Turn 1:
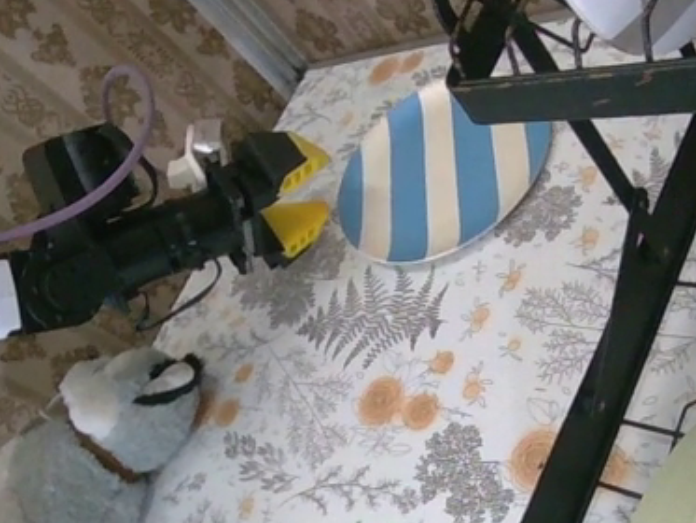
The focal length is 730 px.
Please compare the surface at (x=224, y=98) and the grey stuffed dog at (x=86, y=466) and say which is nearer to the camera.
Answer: the grey stuffed dog at (x=86, y=466)
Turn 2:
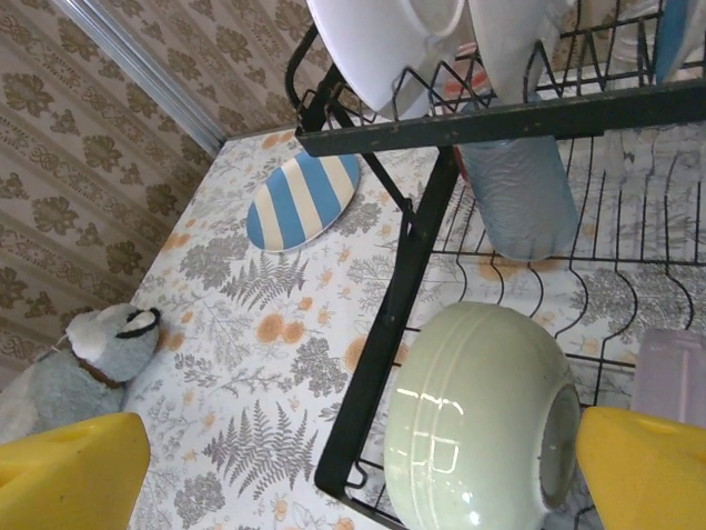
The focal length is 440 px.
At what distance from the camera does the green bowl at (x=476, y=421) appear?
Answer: approx. 0.217 m
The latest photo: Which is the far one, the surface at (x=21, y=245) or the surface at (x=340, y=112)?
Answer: the surface at (x=21, y=245)
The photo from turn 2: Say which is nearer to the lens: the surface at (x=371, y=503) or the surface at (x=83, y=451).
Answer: the surface at (x=83, y=451)
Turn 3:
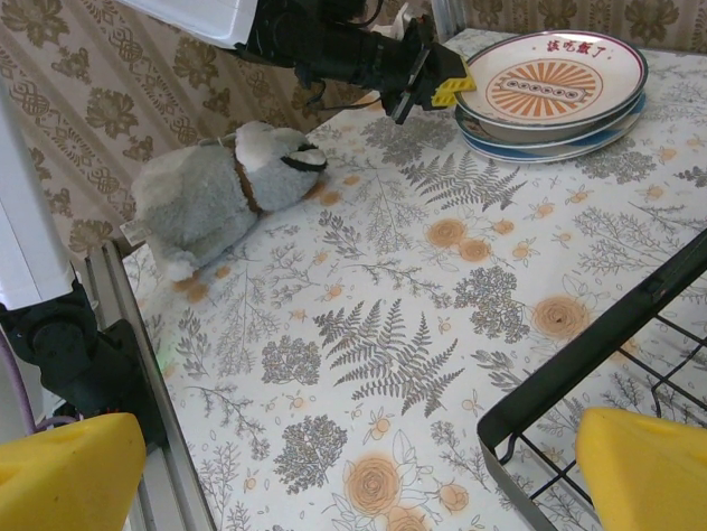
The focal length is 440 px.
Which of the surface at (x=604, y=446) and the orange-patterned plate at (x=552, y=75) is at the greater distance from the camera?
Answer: the orange-patterned plate at (x=552, y=75)
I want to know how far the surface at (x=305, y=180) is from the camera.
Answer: approx. 0.549 m
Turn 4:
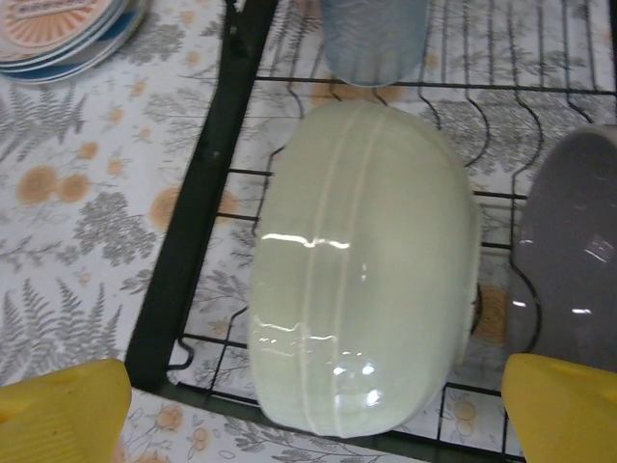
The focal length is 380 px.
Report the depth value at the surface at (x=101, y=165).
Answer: approx. 0.348 m
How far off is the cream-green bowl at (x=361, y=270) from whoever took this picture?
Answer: approx. 0.114 m
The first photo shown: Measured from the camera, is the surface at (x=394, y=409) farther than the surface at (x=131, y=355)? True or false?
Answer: false
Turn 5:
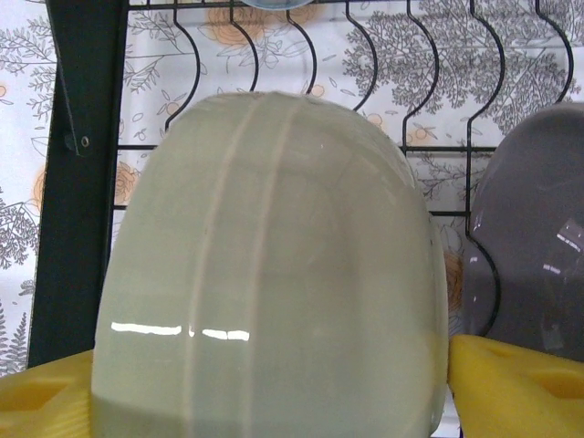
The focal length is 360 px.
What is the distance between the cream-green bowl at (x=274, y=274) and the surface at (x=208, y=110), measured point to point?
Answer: approx. 0.044 m
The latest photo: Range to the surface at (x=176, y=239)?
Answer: approx. 0.069 m
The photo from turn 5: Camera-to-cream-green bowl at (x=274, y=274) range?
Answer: approx. 0.069 m
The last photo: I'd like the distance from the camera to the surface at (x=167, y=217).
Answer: approx. 0.071 m
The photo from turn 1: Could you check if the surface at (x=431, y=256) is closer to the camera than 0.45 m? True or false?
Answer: false
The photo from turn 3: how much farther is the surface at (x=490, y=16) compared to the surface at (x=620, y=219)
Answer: approx. 0.378 m
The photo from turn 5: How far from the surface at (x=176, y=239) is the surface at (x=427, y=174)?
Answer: approx. 0.189 m
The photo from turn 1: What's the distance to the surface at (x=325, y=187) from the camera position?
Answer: approx. 0.757 m
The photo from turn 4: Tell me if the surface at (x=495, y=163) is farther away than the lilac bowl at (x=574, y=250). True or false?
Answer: true
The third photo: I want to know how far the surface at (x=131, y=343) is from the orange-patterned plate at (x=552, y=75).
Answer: approx. 0.577 m
